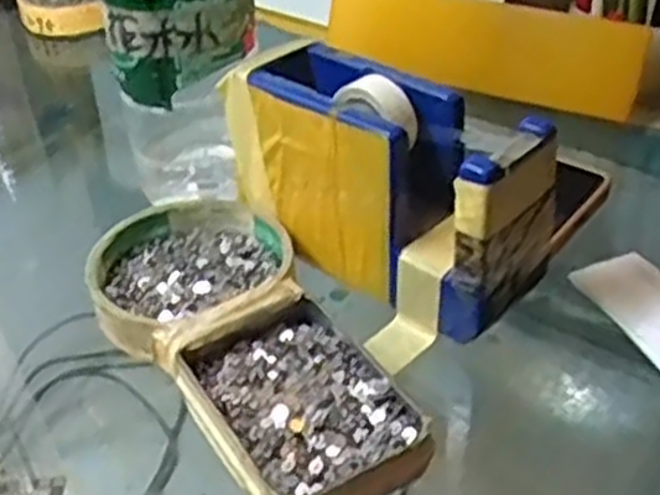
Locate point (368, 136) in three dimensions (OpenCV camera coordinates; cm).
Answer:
(1.4, -4.0, 33.3)

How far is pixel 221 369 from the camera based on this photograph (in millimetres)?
339

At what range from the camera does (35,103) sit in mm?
835

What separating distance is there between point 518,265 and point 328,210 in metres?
0.079

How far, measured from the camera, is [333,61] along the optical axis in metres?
0.382

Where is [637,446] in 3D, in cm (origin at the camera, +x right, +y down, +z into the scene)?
(18.1, 11.7, 54.2)

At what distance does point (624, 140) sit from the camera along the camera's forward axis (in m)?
0.495

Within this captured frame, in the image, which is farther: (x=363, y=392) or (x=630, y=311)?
(x=630, y=311)

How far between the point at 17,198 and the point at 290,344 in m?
0.506

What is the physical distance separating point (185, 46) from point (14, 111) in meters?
0.440

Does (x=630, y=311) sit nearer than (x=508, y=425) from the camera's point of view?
Yes

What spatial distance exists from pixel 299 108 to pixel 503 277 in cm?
10.1

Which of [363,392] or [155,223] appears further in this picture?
[155,223]

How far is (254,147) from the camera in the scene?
383mm

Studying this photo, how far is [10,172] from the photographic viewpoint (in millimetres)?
770

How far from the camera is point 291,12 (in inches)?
24.53

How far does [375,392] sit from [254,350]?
0.172 feet

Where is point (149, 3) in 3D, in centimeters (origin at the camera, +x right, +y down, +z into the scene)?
(-7.2, -9.7, 36.1)

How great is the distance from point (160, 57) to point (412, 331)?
0.498 feet

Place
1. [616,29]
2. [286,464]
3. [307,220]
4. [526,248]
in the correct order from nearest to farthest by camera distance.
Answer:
[286,464]
[526,248]
[307,220]
[616,29]

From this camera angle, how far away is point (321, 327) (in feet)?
1.152

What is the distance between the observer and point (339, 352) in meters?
0.340

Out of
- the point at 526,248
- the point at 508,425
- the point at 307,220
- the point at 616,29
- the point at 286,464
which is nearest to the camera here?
the point at 286,464
